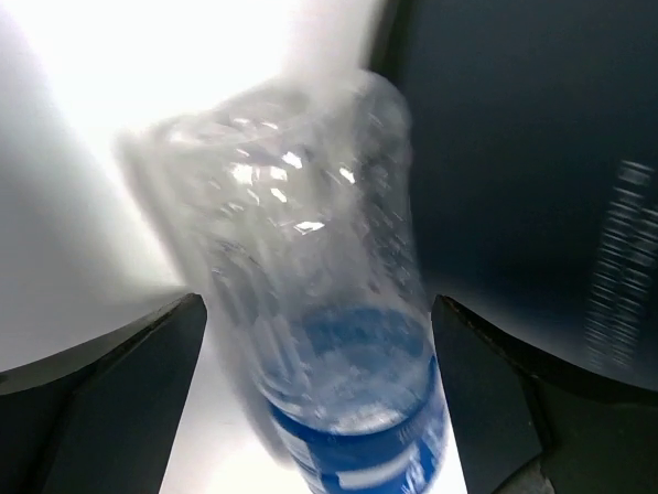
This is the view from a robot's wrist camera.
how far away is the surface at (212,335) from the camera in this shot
161 mm

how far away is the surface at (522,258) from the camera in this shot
122 mm

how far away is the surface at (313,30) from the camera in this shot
141 mm

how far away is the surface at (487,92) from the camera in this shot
120 mm

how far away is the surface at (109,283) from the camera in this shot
135 mm

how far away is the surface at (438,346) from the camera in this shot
140 mm

